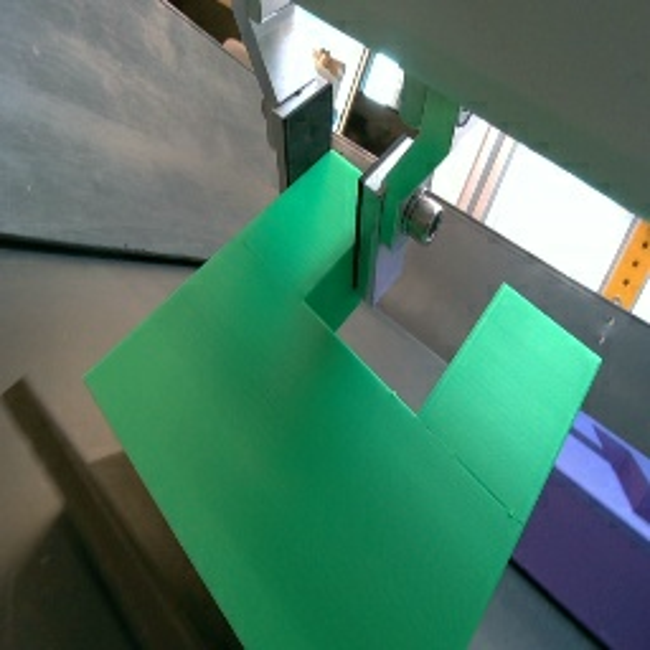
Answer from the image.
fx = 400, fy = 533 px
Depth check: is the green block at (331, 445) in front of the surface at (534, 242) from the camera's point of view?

yes

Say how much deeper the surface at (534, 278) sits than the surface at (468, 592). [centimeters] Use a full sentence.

From the camera, the surface at (534, 278) is more distant than the surface at (468, 592) by 42.0 cm.

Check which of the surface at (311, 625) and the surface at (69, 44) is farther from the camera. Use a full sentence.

Of the two, the surface at (311, 625) and the surface at (69, 44), the farther is the surface at (69, 44).

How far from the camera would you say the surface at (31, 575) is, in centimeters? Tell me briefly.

The depth of the surface at (31, 575) is 11.0 cm.

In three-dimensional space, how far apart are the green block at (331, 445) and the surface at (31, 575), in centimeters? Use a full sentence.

distance from the green block at (331, 445) to the surface at (31, 575) is roughly 9.0 cm

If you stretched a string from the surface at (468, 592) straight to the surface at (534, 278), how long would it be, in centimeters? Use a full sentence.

The distance separating the surface at (468, 592) and the surface at (534, 278) is roughly 49.4 cm.

